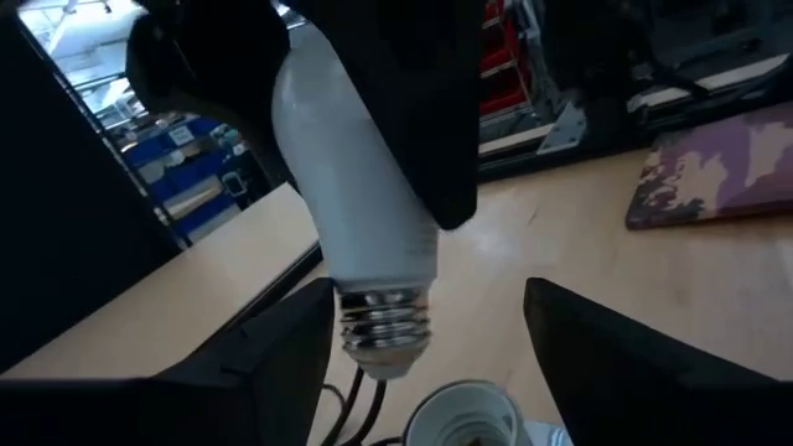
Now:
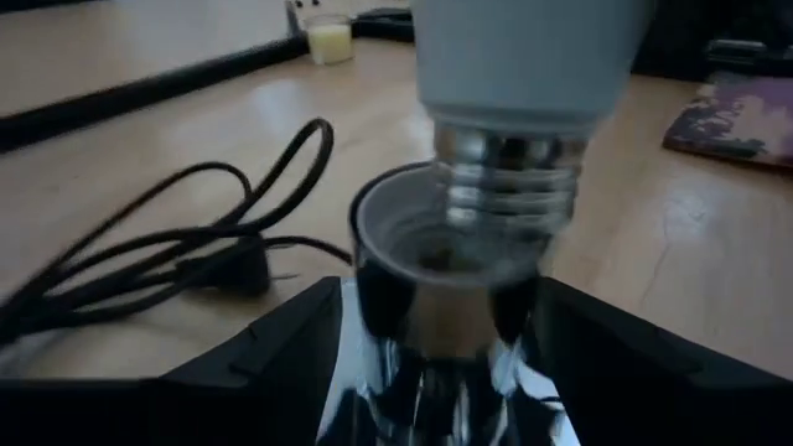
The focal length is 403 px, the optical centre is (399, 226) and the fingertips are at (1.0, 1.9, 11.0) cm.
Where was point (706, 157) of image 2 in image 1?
[668, 227]
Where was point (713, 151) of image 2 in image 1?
[667, 221]
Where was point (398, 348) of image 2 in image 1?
out of view
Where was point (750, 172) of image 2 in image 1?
[706, 228]
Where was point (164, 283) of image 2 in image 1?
out of view
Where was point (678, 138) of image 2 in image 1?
[634, 219]
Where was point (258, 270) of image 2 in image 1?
out of view
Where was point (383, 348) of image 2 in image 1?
out of view
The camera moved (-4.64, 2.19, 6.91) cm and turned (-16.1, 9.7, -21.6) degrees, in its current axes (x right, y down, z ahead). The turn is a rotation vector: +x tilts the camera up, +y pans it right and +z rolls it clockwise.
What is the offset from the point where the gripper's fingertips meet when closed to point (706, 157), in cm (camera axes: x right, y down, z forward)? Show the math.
Match in image 1: (668, 227)
Lens distortion: small
With the camera's turn undone = (668, 227) rotated by (16.1, -9.7, 21.6) degrees = (584, 199)
Shift in x = 584 - 706 = -122 px
Pixels from centre = 584 - 399 = 185 px
Depth = (focal length · move right - pixels from centre · move ahead) / shift = (403 · (-4.64) - 185 · 6.91) / (-122) = (-1869.92 - 1278.35) / (-122) = -3148.27 / (-122) = 25.8 cm
Right of the camera ≈ 20.0 cm
Down from the camera ≈ -4.5 cm
From the fingertips = (right, down, depth) - fingertips = (20.0, -4.5, 25.8) - (1.0, 1.9, 11.0) = (19.0, -6.4, 14.8) cm
Is that point where the fingertips would close? no
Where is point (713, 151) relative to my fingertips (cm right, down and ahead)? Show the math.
Match in image 1: (667, 221)
Lens distortion: small
With the camera's turn undone = (667, 221) rotated by (16.1, -9.7, 21.6) degrees = (586, 194)
Shift in x = 586 - 713 = -127 px
Pixels from centre = 586 - 399 = 187 px
Depth = (focal length · move right - pixels from centre · move ahead) / shift = (403 · (-4.64) - 187 · 6.91) / (-127) = (-1869.92 - 1292.17) / (-127) = -3162.09 / (-127) = 24.9 cm
Right of the camera ≈ 19.7 cm
Down from the camera ≈ -4.7 cm
From the fingertips = (right, down, depth) - fingertips = (19.7, -4.7, 24.9) - (1.0, 1.9, 11.0) = (18.7, -6.6, 13.9) cm
Is that point where the fingertips would close? no
